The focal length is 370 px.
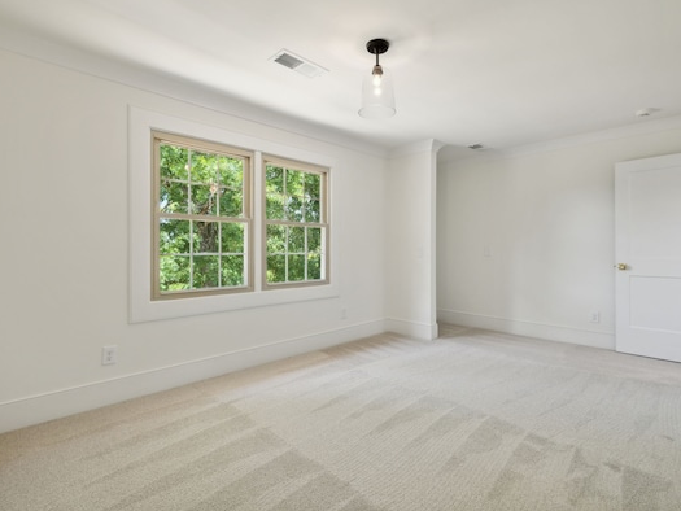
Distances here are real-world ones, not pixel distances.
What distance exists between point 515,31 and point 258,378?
314 cm

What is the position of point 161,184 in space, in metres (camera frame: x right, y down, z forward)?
(-1.46, -0.58, 3.09)

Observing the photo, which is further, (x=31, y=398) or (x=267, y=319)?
(x=267, y=319)

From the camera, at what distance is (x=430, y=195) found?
456cm

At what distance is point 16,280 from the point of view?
2350mm

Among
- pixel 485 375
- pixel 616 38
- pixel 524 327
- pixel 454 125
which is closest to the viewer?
pixel 616 38

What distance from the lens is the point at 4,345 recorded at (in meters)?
2.33

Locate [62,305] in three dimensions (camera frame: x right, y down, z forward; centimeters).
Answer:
(-182, 33, 252)

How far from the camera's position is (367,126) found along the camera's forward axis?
4022mm

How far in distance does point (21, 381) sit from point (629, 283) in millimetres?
5262

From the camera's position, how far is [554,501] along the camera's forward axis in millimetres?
1668

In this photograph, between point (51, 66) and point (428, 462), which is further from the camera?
point (51, 66)

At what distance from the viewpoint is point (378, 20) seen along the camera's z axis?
2112mm

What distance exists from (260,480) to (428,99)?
121 inches

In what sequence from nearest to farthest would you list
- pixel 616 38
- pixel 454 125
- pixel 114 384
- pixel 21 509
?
pixel 21 509
pixel 616 38
pixel 114 384
pixel 454 125

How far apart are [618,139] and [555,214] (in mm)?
1002

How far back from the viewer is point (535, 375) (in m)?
3.26

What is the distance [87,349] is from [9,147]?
137 centimetres

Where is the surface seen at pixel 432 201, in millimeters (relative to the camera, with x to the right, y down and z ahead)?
(1141, -667, 4581)

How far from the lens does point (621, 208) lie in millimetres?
3893

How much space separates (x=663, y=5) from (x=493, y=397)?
262cm

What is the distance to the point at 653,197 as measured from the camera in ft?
12.2

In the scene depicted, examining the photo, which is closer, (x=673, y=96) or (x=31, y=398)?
(x=31, y=398)
